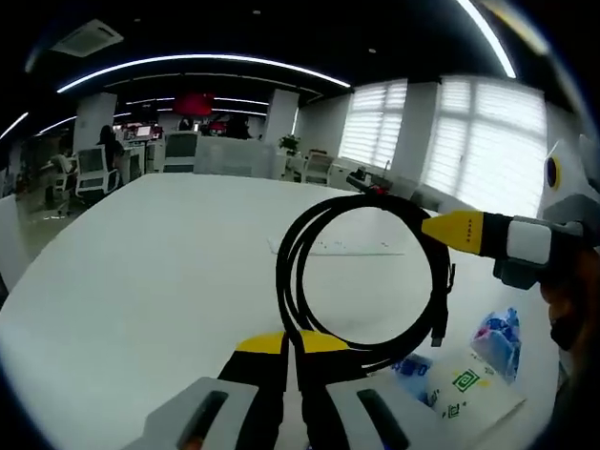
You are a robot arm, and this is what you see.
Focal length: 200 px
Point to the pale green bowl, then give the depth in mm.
This image doesn't seem to have a pale green bowl in it.
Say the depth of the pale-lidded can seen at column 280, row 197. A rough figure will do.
I can't tell, because I don't see any pale-lidded can.
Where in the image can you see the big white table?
column 138, row 281
